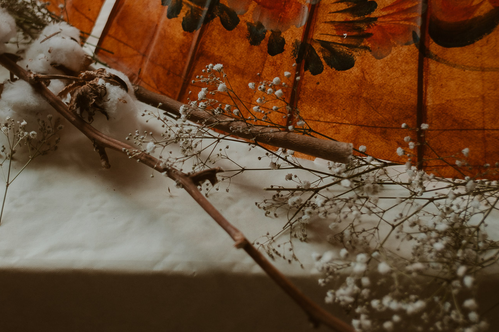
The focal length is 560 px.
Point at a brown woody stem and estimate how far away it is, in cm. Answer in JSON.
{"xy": [252, 131], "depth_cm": 53.2}
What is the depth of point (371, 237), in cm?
51.0
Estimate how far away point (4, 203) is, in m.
0.528
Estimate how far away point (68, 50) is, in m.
0.580
